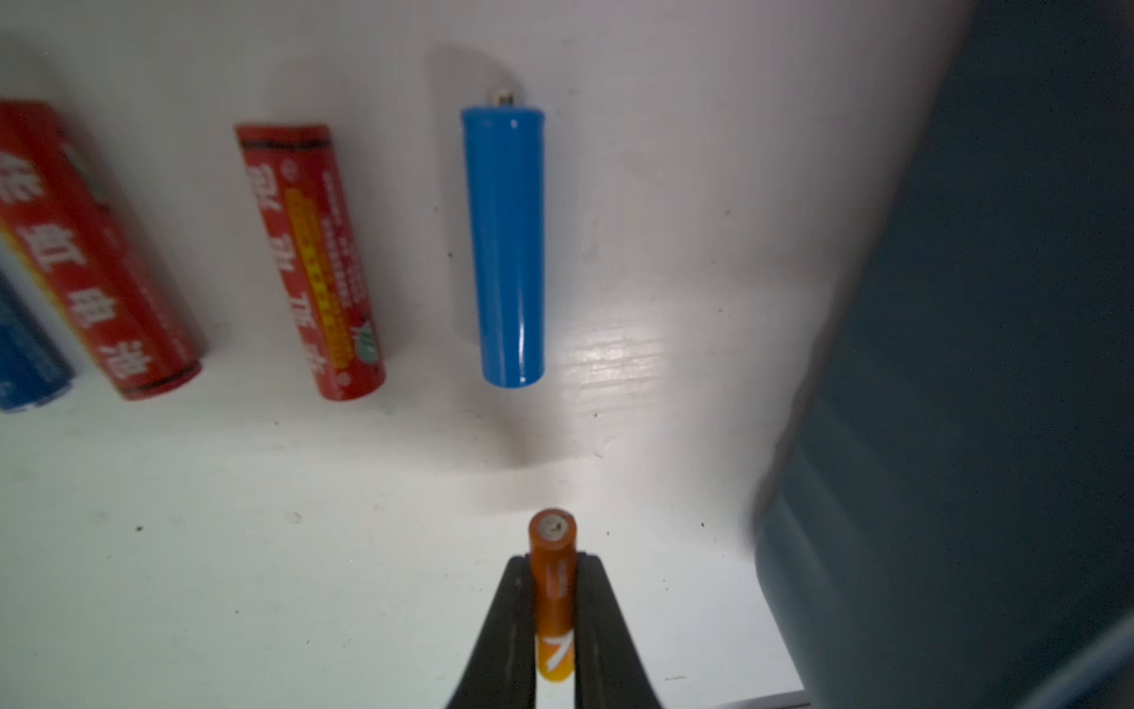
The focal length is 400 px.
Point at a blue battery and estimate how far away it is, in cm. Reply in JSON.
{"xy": [502, 129], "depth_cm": 6.1}
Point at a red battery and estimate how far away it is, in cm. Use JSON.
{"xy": [289, 153], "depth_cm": 6.0}
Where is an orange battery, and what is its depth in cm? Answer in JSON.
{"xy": [553, 523], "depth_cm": 8.5}
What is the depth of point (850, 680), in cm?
8.5
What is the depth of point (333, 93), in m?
0.067
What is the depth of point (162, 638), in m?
0.127
